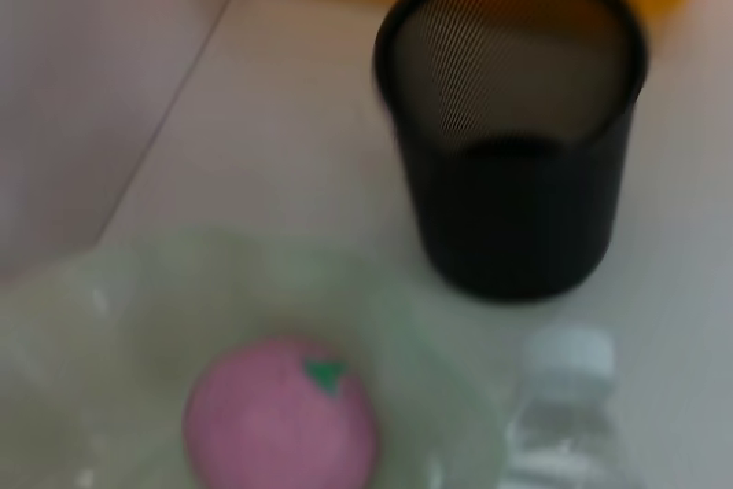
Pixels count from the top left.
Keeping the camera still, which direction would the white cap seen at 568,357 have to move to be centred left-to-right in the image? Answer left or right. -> left
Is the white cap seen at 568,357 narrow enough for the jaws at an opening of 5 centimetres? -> yes
